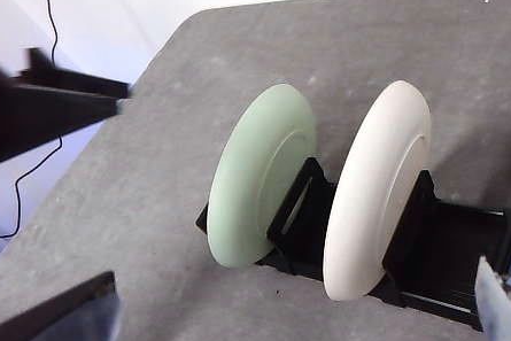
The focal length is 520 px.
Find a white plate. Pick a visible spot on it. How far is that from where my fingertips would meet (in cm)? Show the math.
Where the fingertips would meet: pixel (302, 286), depth ≈ 13.4 cm
White plate: pixel (389, 153), depth ≈ 37.6 cm
Forward = object depth - fingertip depth = 37.6 - 13.4 = 24.2 cm
Right of the fingertips ≈ 6.3 cm
Down from the fingertips ≈ -5.0 cm
Distance = √(forward² + right² + down²) = √(24.2² + 6.3² + (-5.0)²) = 25.5 cm
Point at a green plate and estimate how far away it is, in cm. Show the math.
Pixel: (269, 145)
Edges: (219, 263), (295, 90)
Span in the image = √((295 - 219)² + (263 - 90)²) = 189 px
True span ≈ 18.2 cm
Distance = focal length × true span / span in the image = 520 × 18.2 / 189 = 50.1 cm
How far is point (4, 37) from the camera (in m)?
1.36
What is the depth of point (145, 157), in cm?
85.9
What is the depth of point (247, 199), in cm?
46.8
